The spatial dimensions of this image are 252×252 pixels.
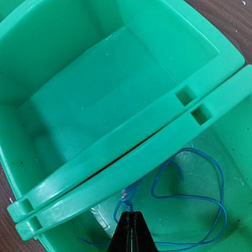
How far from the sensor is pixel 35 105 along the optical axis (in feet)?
0.550

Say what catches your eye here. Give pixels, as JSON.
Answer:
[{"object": "blue cable", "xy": [189, 197]}]

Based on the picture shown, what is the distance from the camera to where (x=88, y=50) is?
0.538 feet

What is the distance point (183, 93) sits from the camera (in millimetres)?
66

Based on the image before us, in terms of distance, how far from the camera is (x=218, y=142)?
5.22 inches

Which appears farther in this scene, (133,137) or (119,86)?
(119,86)

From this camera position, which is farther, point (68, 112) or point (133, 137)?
point (68, 112)

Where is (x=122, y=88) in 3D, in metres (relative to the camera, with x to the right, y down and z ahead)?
(-0.003, -0.032, 0.153)

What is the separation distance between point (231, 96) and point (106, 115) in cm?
10.9

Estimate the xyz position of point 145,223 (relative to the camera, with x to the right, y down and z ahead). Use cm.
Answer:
(0.9, 4.8, 7.8)

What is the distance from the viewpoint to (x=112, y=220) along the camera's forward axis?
5.53 inches

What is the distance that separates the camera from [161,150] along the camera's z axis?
6.3cm

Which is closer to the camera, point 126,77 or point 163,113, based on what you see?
point 163,113

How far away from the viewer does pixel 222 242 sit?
11.9 cm

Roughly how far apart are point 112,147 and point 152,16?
3.34 inches

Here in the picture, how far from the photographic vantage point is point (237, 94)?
6.0cm

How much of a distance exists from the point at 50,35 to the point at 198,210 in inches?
7.34
